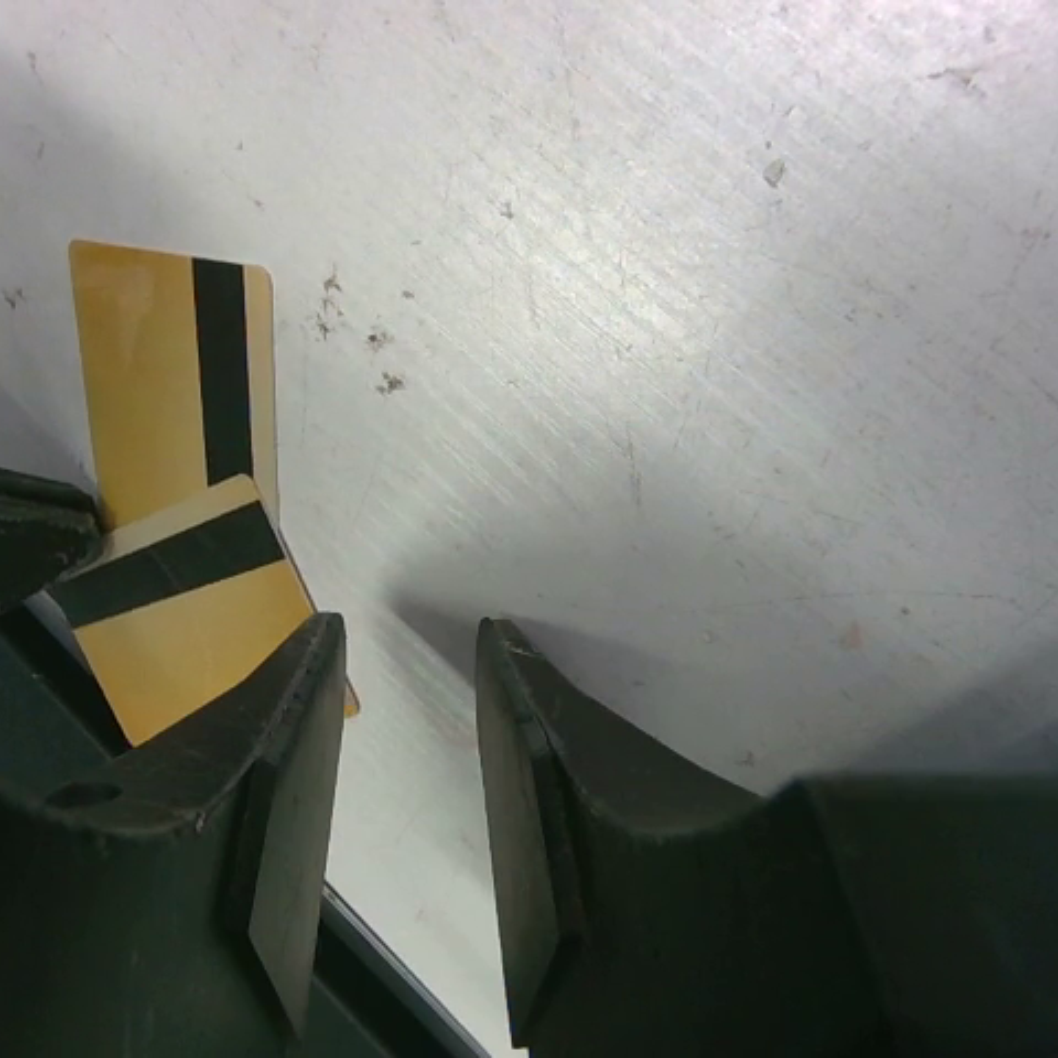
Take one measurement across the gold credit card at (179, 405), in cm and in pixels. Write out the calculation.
Real size ≈ 4.9 cm
Edge pixels: (169, 254), (186, 498)
Size in the image = √((186 − 169)² + (498 − 254)²) = 245 px
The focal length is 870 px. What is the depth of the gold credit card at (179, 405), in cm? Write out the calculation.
Distance = focal length × real size / size in the image = 870 × 4.9 / 245 = 17.4 cm
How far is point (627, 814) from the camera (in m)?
0.067
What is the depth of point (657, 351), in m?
0.118
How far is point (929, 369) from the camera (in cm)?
10.2
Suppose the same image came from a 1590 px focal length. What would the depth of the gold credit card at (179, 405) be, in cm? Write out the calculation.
Distance = focal length × real size / size in the image = 1590 × 4.9 / 245 = 31.8 cm
